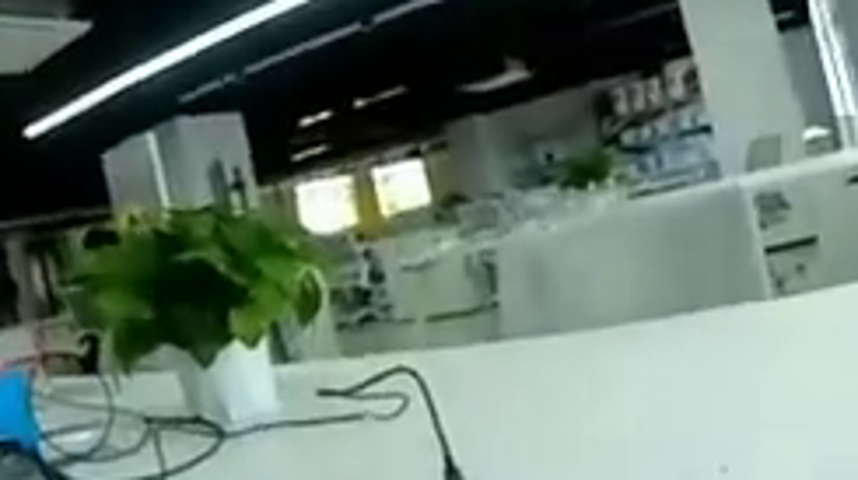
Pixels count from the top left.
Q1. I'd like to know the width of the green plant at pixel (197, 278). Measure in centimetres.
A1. 19.8 cm

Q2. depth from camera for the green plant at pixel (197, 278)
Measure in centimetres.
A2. 94.7 cm

